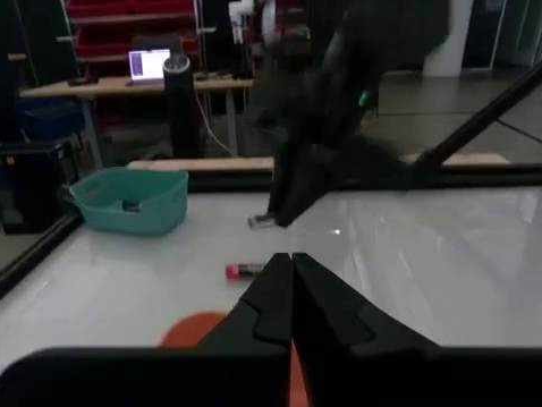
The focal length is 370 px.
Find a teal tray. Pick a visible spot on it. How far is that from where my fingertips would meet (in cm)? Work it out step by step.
Where the fingertips would meet: pixel (288, 270), depth ≈ 11.0 cm
Teal tray: pixel (129, 198), depth ≈ 58.5 cm
Forward = object depth - fingertip depth = 58.5 - 11.0 = 47.5 cm
Right of the fingertips ≈ -20.9 cm
Down from the fingertips ≈ -3.1 cm
Total distance = sqrt(forward^2 + right^2 + down^2) = sqrt(47.5^2 + (-20.9)^2 + (-3.1)^2) = 52.0 cm
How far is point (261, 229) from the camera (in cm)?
49.8
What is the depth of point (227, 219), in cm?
53.1
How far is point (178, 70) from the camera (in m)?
1.542
